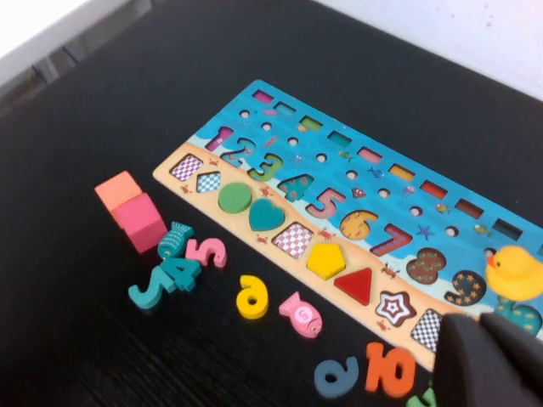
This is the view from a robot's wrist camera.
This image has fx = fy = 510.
How far into the scene is pixel (x=257, y=272), counting from the camera, in centimetres? Round it. Answer: 49 centimeters
How far into the scene is pixel (x=133, y=85), counting from the camera, in centimetres? Round it. Answer: 64 centimeters
How far into the scene is pixel (x=139, y=234), counting from the camera, in centimetres? Round it. Answer: 49 centimeters
How far into the scene is pixel (x=499, y=95), counting from the camera, in centimetres? Round it. Answer: 60 centimeters
